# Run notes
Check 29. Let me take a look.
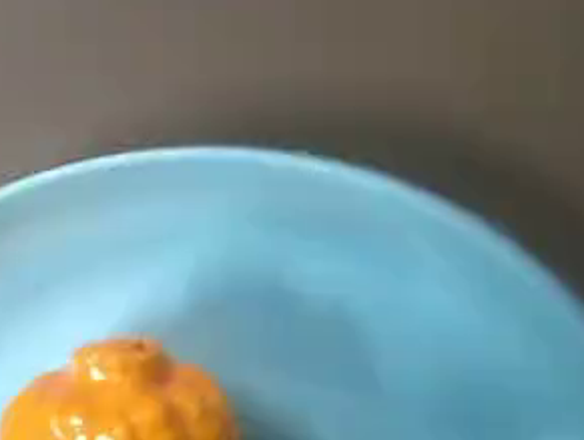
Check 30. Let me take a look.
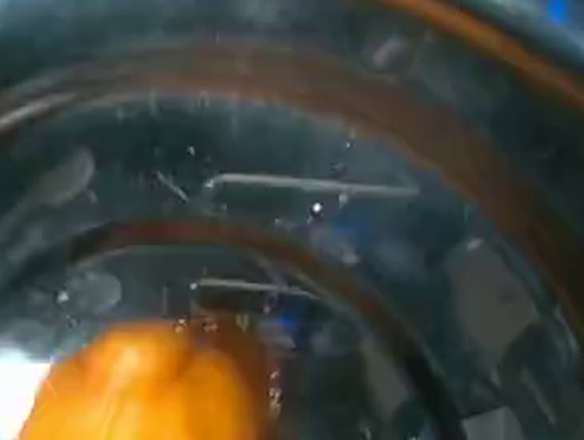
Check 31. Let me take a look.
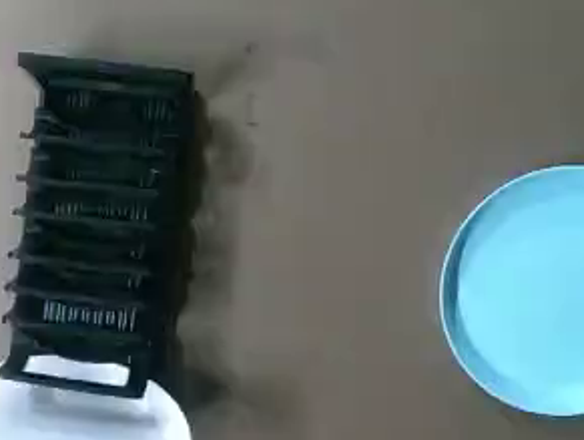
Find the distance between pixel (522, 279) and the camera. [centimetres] Roughly 62.1 centimeters
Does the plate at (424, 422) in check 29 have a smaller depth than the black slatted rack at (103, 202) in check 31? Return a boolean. True
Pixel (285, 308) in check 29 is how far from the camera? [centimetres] Roughly 15.6 centimeters
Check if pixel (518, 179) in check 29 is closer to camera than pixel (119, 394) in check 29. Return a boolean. False
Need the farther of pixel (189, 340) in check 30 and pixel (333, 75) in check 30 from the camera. Pixel (333, 75) in check 30
